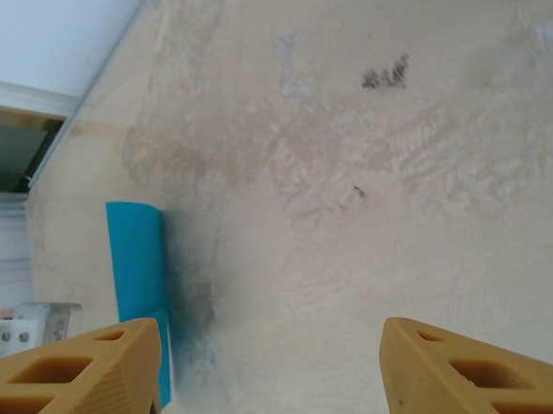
From where the picture was taken, the point at [368, 48] is about 239 millimeters away.
Comparing the point at [497, 101] with the point at [356, 305], the object at greater depth is the point at [356, 305].
The point at [433, 236] and the point at [11, 198] differ in depth, and the closer of them is the point at [433, 236].
Seen from the camera, of the point at [449, 278] and the point at [238, 268] the further one is the point at [238, 268].
The distance from the point at [497, 101] to the point at [368, 48] is 88 millimeters.
